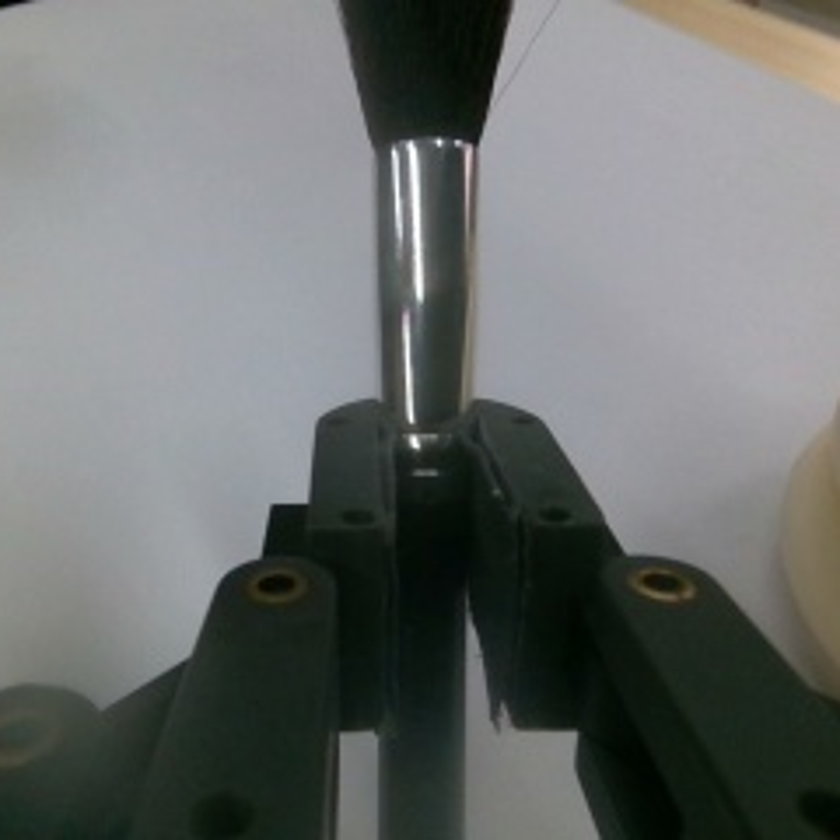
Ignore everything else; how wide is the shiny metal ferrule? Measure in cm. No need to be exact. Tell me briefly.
Roughly 1 cm.
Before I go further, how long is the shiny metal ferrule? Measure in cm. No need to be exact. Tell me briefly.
close to 3 cm
